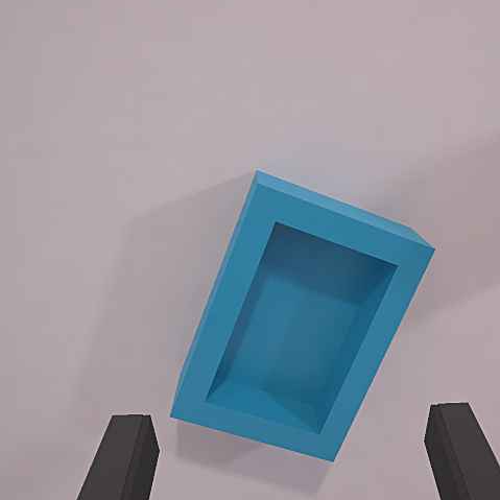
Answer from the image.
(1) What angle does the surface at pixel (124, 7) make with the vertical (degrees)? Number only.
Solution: 90
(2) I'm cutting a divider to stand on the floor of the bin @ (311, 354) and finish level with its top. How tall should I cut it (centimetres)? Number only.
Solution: 1.6
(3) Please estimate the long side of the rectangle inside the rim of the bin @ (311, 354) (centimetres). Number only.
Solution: 6.5
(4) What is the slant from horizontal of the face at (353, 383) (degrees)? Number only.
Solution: 0
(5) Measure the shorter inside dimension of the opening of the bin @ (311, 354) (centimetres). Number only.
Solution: 4.1
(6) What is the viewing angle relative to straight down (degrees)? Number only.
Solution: 18
